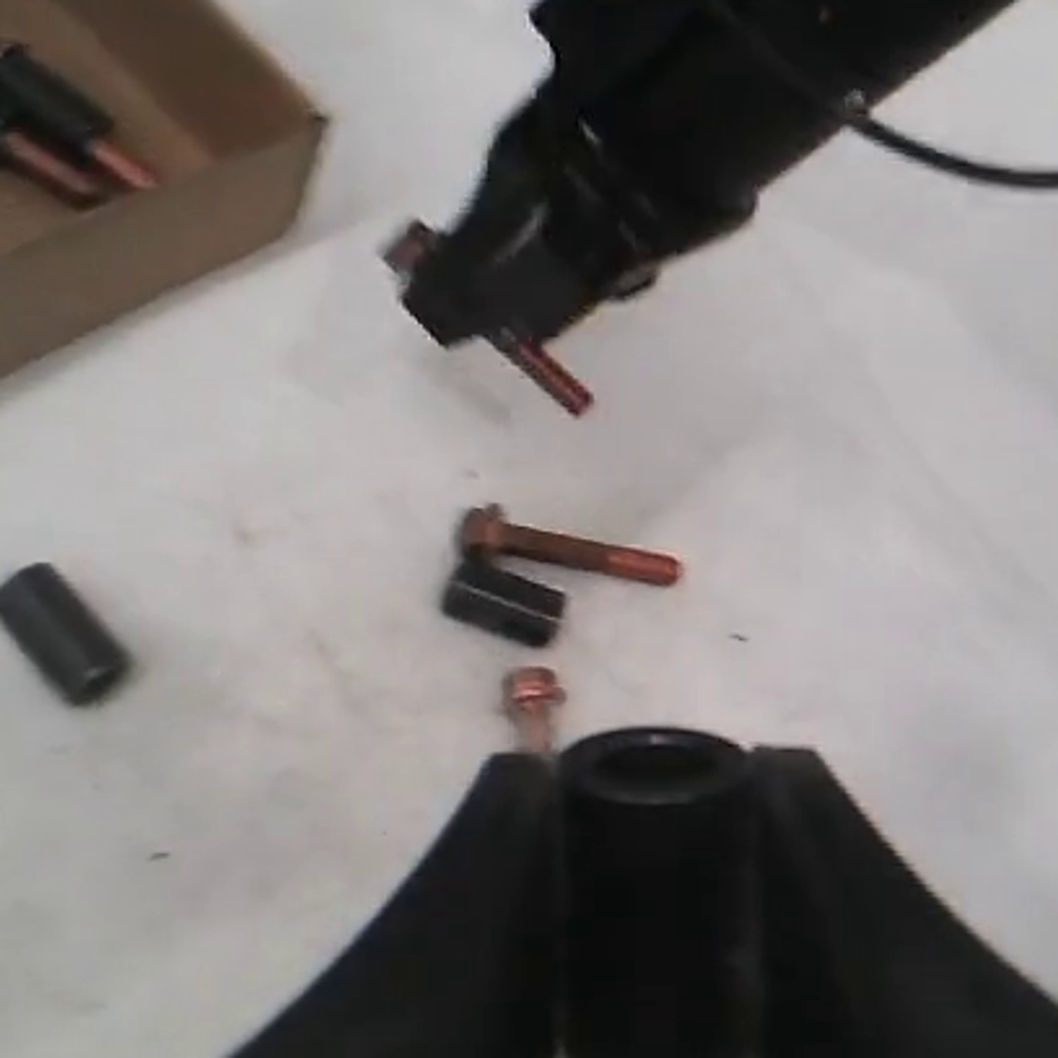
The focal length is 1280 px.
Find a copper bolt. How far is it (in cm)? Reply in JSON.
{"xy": [488, 532], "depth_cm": 37.9}
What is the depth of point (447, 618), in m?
0.38
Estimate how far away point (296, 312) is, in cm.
41.2
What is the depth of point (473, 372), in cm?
42.9
